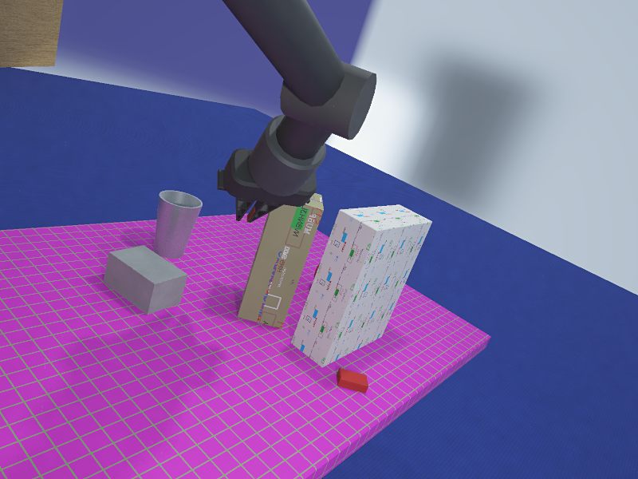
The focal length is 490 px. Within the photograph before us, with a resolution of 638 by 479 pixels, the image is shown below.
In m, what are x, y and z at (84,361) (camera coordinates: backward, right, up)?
(-0.531, -0.253, -0.131)

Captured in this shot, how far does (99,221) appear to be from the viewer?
222.4 cm

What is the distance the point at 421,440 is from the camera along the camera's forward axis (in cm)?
157.6

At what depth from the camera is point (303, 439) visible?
0.532m

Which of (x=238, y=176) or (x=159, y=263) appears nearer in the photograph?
(x=238, y=176)

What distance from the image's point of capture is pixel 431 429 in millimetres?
1644

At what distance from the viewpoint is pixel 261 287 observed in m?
0.691

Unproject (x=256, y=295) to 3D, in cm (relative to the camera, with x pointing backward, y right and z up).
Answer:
(-69.5, -8.9, -8.0)

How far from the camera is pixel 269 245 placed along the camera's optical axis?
66.8 cm

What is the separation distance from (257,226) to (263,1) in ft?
2.524

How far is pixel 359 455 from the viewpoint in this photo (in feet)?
4.676

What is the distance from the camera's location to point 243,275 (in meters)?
0.833

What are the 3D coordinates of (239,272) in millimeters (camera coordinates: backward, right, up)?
(-836, -135, -56)

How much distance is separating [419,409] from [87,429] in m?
1.452

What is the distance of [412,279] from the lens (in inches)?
112.18

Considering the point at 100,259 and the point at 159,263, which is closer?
the point at 159,263

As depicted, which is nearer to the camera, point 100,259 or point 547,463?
point 100,259

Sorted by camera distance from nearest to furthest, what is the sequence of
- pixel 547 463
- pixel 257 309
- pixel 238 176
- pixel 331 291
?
pixel 238 176 → pixel 331 291 → pixel 257 309 → pixel 547 463

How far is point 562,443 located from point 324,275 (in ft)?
5.374

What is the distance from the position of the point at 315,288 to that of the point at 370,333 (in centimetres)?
14.3

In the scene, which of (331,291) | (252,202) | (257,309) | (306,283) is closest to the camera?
(252,202)

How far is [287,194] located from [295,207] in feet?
0.418

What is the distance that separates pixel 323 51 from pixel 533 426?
6.233ft
